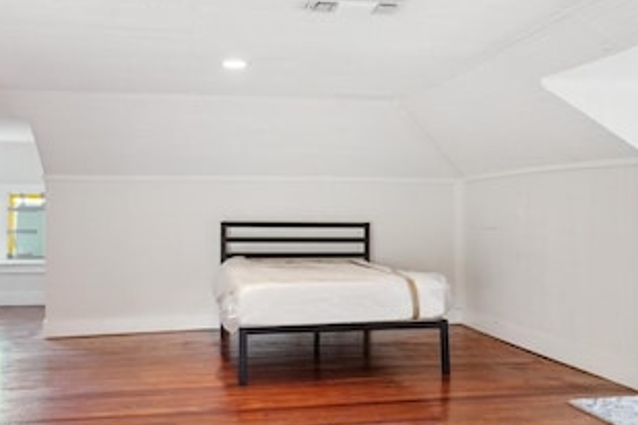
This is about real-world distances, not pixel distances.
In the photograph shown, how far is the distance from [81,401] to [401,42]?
3.06 m

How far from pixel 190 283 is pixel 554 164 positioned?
3.70 meters

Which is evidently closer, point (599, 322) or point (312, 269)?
point (599, 322)

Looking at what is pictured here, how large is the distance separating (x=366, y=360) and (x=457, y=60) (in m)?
2.50

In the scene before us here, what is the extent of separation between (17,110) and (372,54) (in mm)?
3187

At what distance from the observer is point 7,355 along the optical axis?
18.5 feet

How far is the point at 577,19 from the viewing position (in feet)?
11.3

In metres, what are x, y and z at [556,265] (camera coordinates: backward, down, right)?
(-5.48, 0.43, 1.95)

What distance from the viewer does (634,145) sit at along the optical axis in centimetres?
449

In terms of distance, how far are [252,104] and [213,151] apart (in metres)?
0.79

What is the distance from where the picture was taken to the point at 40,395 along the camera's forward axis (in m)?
4.46

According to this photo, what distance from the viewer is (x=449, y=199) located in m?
7.38

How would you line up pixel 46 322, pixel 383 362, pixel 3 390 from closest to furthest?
pixel 3 390
pixel 383 362
pixel 46 322

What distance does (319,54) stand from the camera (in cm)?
437

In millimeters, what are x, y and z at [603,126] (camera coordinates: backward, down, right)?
(-4466, -577, 1914)

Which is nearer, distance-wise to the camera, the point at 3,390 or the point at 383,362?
the point at 3,390

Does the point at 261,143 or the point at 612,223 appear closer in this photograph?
the point at 612,223

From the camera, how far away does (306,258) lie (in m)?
6.90

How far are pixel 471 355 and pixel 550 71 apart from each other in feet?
8.40

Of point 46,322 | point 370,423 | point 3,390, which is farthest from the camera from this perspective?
point 46,322

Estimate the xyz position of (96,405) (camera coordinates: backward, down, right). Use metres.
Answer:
(-4.23, 1.22, -1.41)

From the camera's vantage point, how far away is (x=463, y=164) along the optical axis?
677cm

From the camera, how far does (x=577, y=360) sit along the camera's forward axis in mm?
5152
